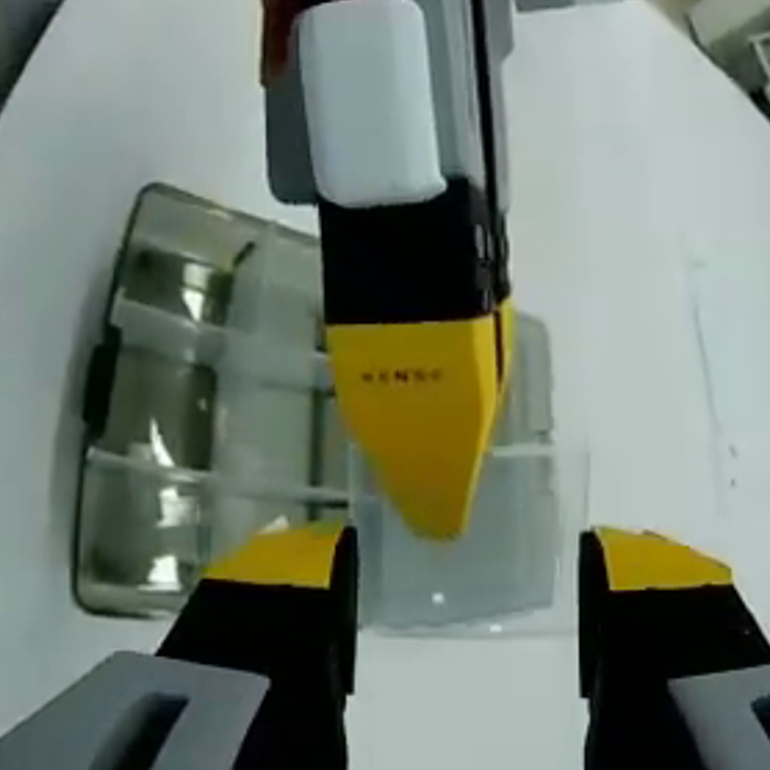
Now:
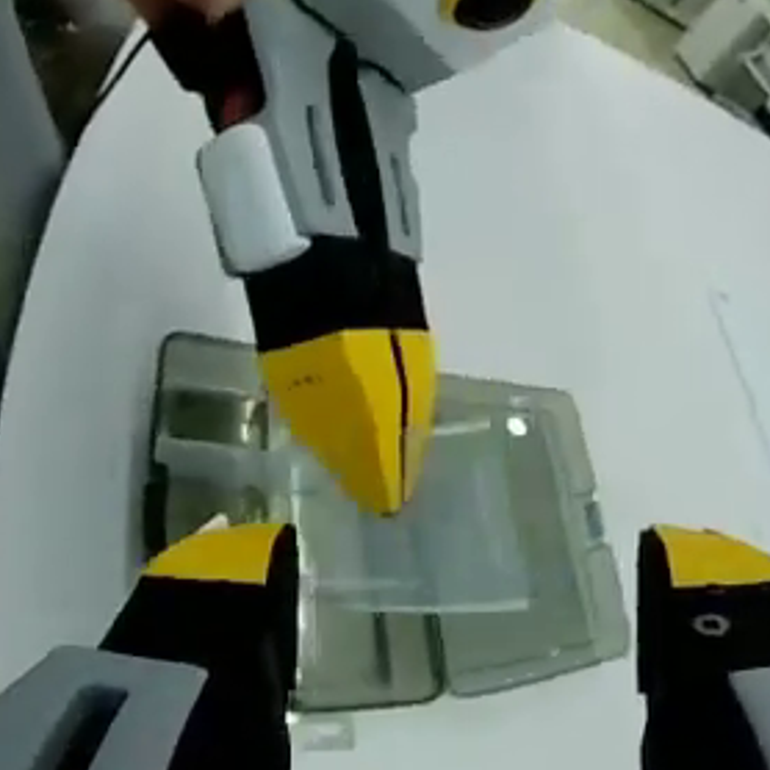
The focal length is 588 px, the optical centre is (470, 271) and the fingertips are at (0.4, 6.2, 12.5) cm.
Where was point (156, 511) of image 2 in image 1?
[102, 377]
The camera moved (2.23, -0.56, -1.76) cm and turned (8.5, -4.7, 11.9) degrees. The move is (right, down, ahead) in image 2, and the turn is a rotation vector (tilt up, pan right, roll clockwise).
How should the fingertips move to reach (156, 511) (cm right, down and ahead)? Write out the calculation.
In image 1: (102, 377)
Lens distortion: too large to triangulate
Depth ~ 19.2 cm
Right of the camera ~ -12.2 cm
Down from the camera ~ 9.4 cm
Offset = (right, down, depth) - fingertips = (-12.2, 9.4, 19.2) - (0.4, 6.2, 12.5) = (-12.6, 3.2, 6.7) cm
If I closed now, would that point be between the fingertips? no
